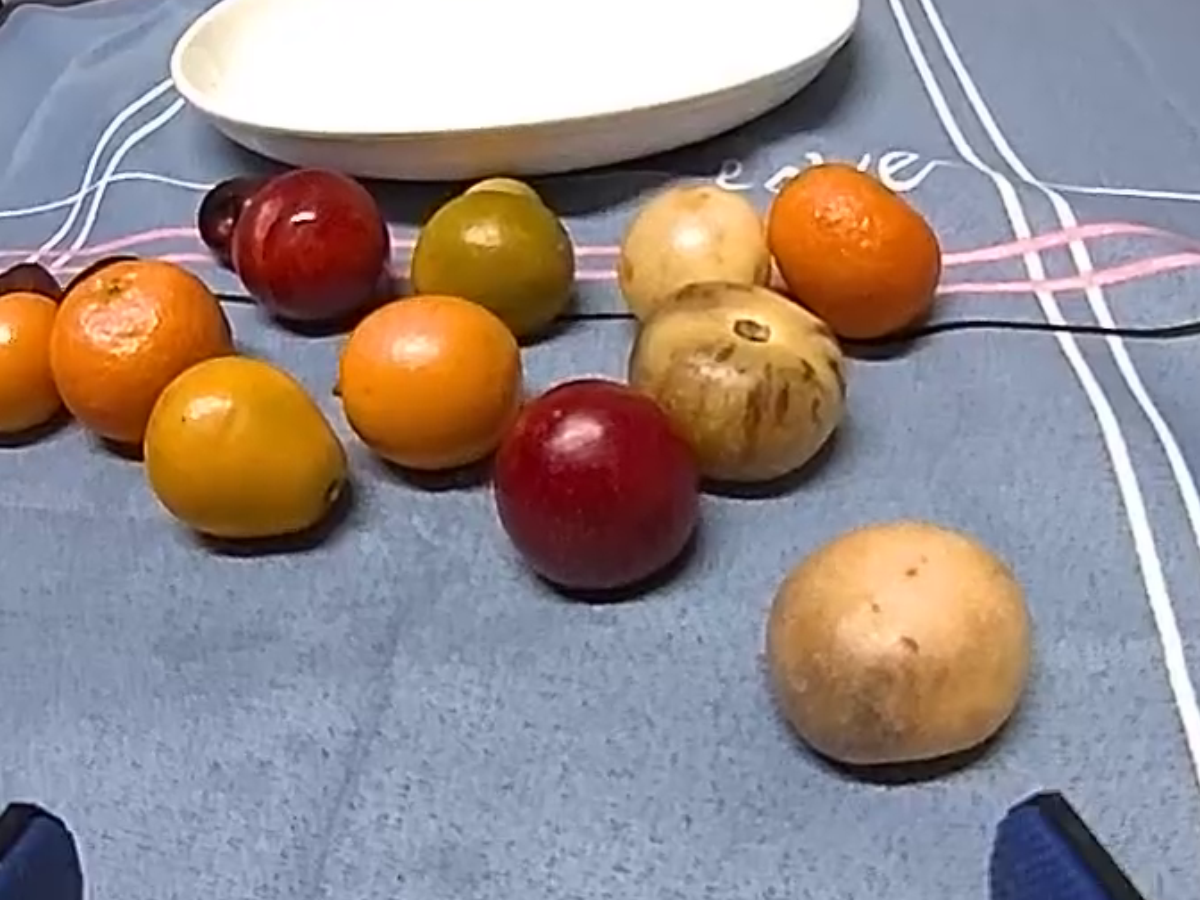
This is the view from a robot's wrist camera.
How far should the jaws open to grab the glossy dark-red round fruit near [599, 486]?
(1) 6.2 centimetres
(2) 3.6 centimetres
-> (2)
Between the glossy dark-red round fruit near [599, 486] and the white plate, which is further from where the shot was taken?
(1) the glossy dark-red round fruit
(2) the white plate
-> (2)
